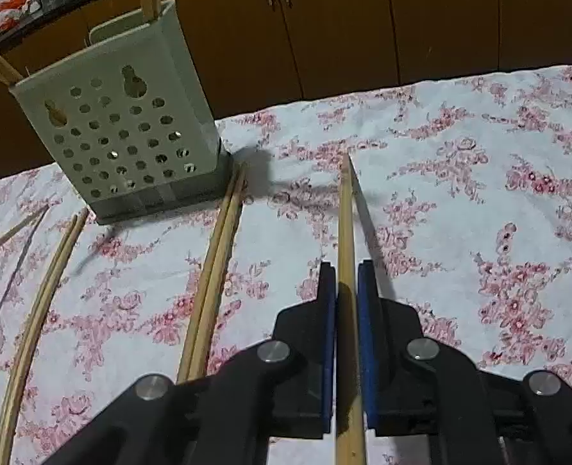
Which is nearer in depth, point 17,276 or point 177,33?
point 177,33
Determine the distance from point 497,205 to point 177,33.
24.5 cm
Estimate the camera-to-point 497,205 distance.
23.0 cm
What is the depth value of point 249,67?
139.3 cm
